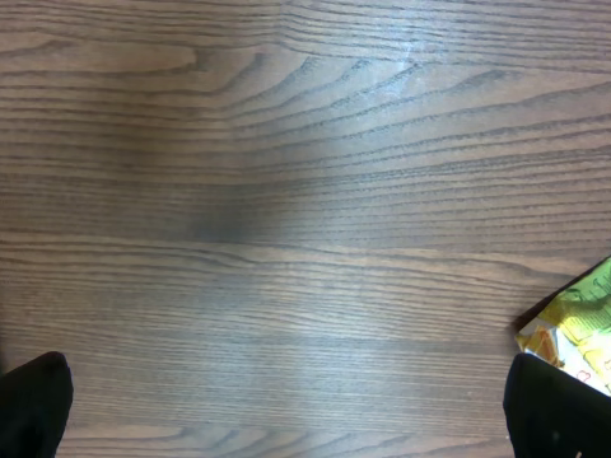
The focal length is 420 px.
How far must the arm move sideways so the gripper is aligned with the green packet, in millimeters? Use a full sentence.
The arm's lateral step to align the jaws with the green packet is 215 mm to the right.
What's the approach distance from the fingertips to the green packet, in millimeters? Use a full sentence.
The remaining forward travel before the fingers are even with the green packet is 142 mm.
